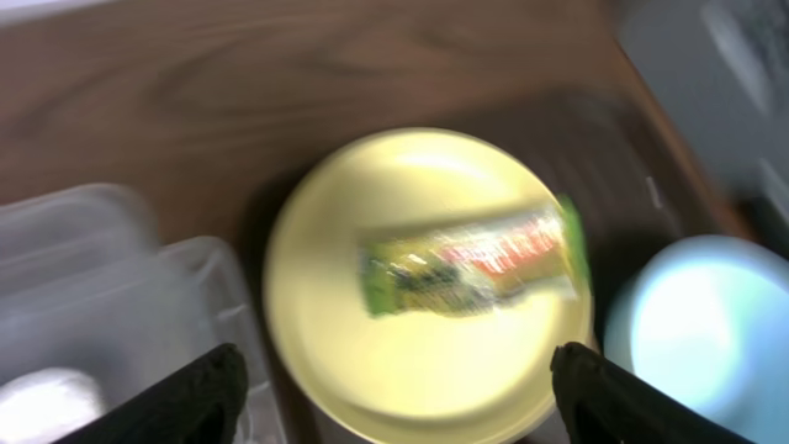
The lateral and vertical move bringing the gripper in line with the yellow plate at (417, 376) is 0.012 m to the right and 0.106 m down.
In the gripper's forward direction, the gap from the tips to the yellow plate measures 0.095 m.
